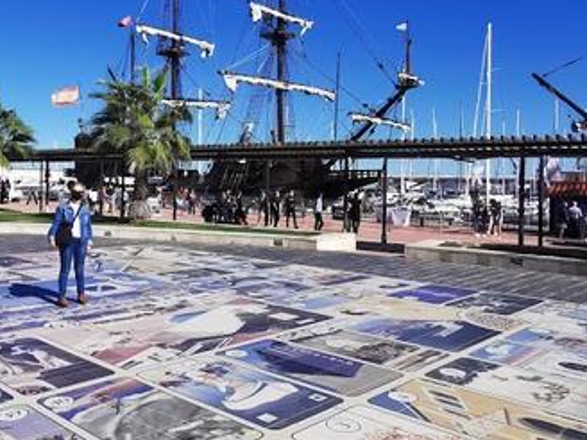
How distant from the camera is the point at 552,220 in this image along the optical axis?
1053 inches

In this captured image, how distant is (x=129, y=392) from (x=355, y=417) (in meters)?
1.83

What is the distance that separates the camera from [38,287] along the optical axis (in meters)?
10.0

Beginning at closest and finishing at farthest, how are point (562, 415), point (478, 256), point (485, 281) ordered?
point (562, 415), point (485, 281), point (478, 256)

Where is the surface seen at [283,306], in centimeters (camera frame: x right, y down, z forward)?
(-18, 125, 920)

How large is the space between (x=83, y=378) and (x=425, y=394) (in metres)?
2.96

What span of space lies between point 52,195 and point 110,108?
26246 mm

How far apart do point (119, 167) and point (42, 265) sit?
11784 mm

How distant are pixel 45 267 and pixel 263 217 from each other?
17980 mm

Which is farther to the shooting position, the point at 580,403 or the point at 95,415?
the point at 580,403

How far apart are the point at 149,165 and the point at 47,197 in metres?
21.3

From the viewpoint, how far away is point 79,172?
52.6 meters

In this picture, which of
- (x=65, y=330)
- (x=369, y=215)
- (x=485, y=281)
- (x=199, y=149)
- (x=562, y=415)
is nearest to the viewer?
(x=562, y=415)

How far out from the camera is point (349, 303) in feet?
31.8

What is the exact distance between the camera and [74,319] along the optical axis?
25.5 ft

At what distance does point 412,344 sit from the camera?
7.32m

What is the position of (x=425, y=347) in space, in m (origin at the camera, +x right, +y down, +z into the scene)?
(1.39, 1.39, 7.19)

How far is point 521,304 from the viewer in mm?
10199

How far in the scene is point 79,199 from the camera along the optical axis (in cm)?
846

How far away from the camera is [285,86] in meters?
54.5

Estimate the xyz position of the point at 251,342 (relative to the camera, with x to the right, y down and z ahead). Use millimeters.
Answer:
(-495, 1355, 7034)

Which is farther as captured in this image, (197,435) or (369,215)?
(369,215)

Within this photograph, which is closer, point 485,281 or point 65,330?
point 65,330
